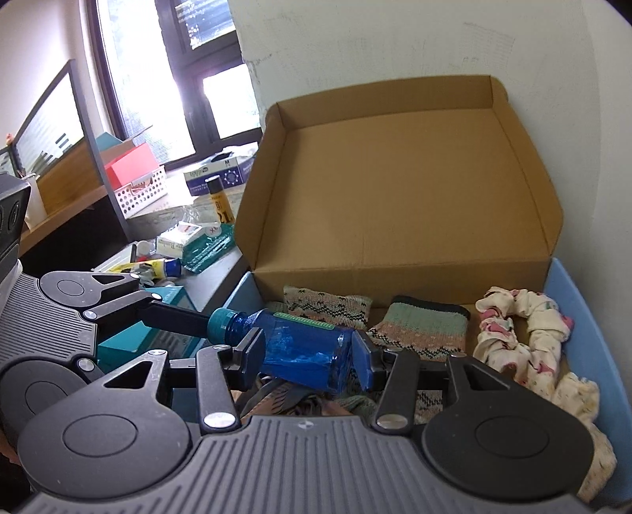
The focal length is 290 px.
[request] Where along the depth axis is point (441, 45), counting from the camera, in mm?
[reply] 289 mm from the camera.
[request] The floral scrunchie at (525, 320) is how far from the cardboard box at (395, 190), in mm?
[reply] Straight line: 196 mm.
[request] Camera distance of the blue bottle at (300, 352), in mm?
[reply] Around 140 mm.
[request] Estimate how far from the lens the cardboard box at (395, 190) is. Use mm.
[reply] Roughly 311 mm from the viewpoint.
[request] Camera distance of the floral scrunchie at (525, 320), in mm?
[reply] Approximately 212 mm.
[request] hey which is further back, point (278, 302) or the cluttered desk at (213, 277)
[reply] The cluttered desk at (213, 277) sits farther back.
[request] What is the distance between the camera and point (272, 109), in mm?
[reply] It's 392 mm away.
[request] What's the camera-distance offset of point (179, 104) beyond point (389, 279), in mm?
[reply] Roughly 1128 mm.
